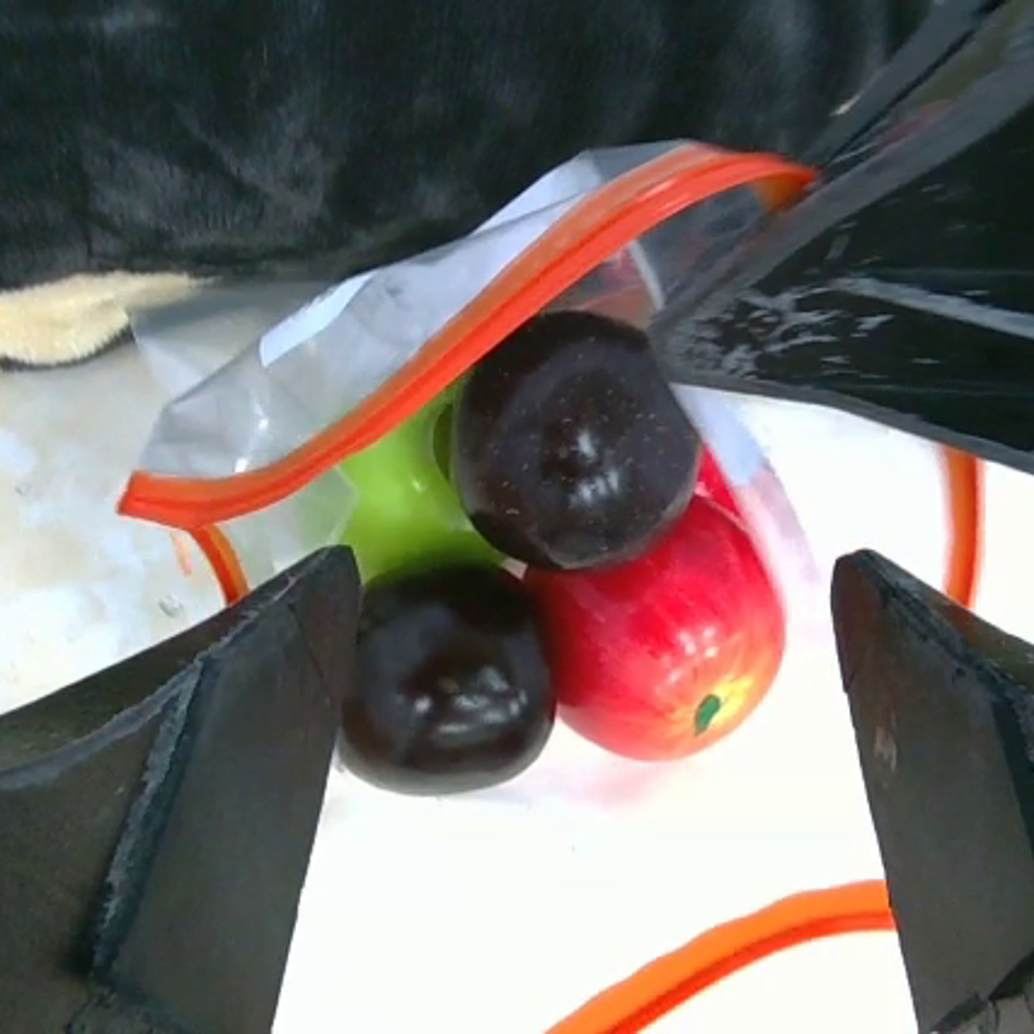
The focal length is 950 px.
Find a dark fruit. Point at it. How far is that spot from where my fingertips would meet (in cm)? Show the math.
Where the fingertips would meet: pixel (597, 576), depth: about 14.9 cm
Dark fruit: pixel (451, 705), depth: about 23.7 cm
Ahead = object depth - fingertip depth = 23.7 - 14.9 = 8.8 cm
Right of the fingertips: about -3.6 cm
Down from the fingertips: about 4.4 cm
Total distance = sqrt(ahead^2 + right^2 + down^2) = sqrt(8.8^2 + (-3.6)^2 + 4.4^2) = 10.5 cm
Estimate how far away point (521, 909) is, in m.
0.334
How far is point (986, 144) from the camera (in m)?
0.102
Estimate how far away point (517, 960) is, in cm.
33.0
